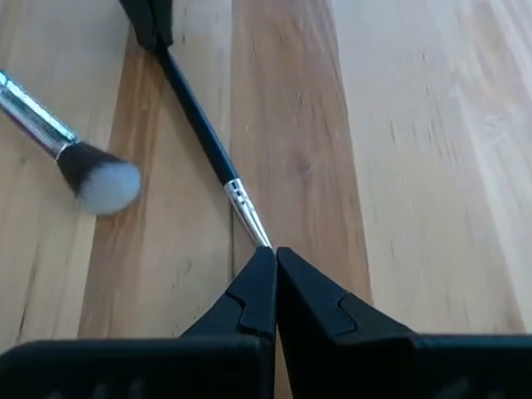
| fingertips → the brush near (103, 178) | 0.058 metres. |
